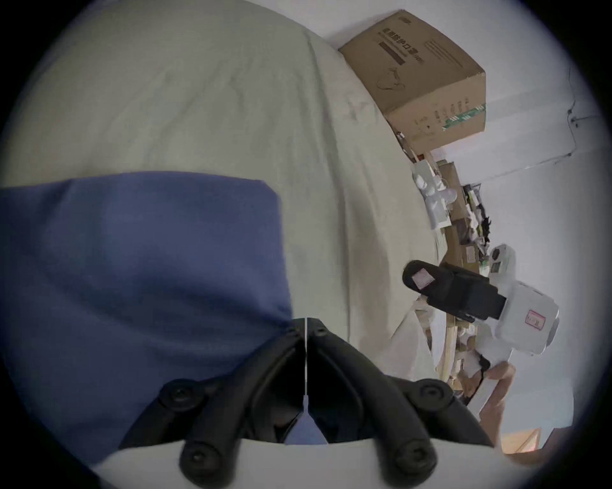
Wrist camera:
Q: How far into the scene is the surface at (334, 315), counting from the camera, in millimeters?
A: 146 millimeters
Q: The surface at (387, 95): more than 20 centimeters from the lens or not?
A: yes
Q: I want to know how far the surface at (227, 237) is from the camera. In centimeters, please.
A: 10.0 centimeters
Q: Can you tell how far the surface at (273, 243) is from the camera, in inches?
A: 4.7 inches
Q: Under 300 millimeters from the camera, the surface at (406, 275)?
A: yes
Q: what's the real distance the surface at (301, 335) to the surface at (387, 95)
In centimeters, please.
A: 83.3 centimeters
